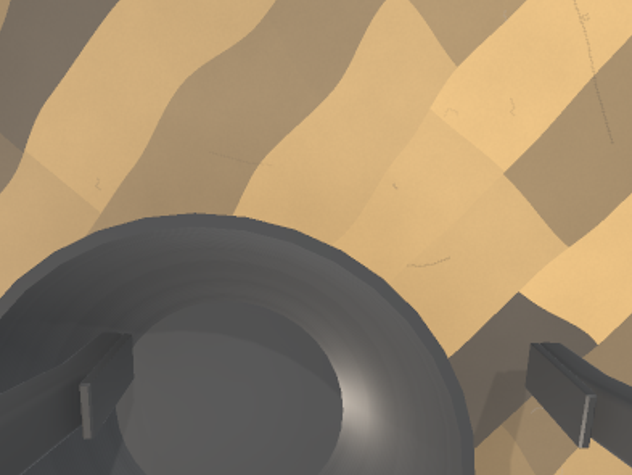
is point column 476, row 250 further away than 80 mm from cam yep
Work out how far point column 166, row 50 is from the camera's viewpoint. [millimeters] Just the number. 143
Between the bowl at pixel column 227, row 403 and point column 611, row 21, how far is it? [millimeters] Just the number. 149
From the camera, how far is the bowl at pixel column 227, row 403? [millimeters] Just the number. 157
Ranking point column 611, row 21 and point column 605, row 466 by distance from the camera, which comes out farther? point column 605, row 466
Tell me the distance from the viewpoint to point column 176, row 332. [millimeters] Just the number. 153
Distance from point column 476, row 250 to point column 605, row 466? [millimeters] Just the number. 81
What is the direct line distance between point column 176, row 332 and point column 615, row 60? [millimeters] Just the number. 141
